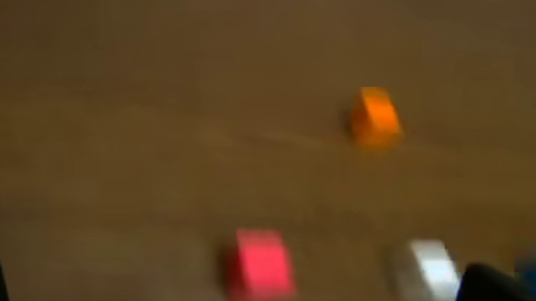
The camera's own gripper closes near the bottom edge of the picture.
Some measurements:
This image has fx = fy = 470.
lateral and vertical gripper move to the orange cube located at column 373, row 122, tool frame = Right: 93 mm, then down: 84 mm.
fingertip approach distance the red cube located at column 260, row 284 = 113 mm.
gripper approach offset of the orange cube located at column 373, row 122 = 243 mm.
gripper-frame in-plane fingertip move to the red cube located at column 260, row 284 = Right: 11 mm, then down: 116 mm.
